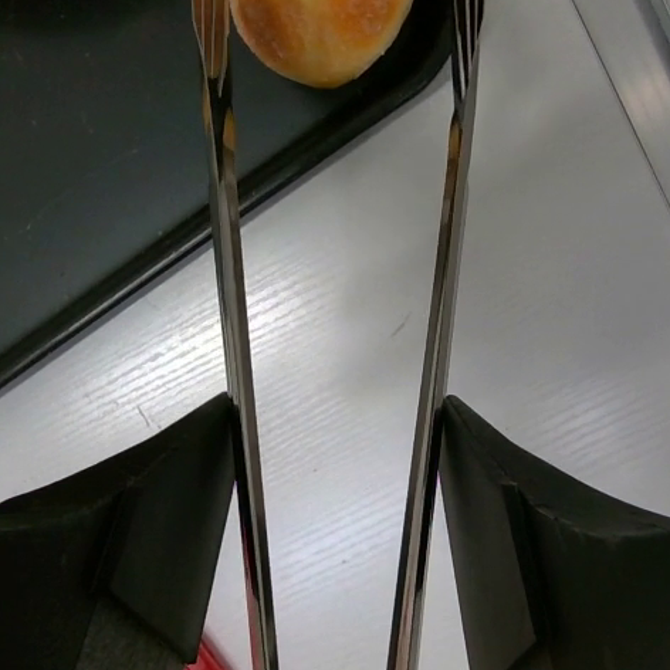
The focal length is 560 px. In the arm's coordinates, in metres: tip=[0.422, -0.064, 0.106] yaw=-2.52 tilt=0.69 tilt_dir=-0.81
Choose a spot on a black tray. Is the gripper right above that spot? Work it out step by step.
Black tray: at (51, 175)
Spot straight below the gripper: (370, 343)
Offset right in the picture ≈ -0.130 m
Offset up in the picture ≈ 0.068 m
Picture right, in the arm's axes = (cos(yaw), sin(yaw)) = (cos(-2.52), sin(-2.52)) = (-0.813, -0.582)
Picture up, in the arm's axes = (-sin(yaw), cos(yaw)) = (0.582, -0.813)
Move = offset right × picture right + offset up × picture up = -0.130 × (-0.813, -0.582) + 0.068 × (0.582, -0.813) = (0.145, 0.020) m
Target = tip + move = (0.422, -0.064) + (0.145, 0.020) = (0.567, -0.044) m
Distance to move = √(0.145² + 0.020²) = 0.146 m
Lined up (within 0.02 m)? 0.146 ≥ 0.02, so no
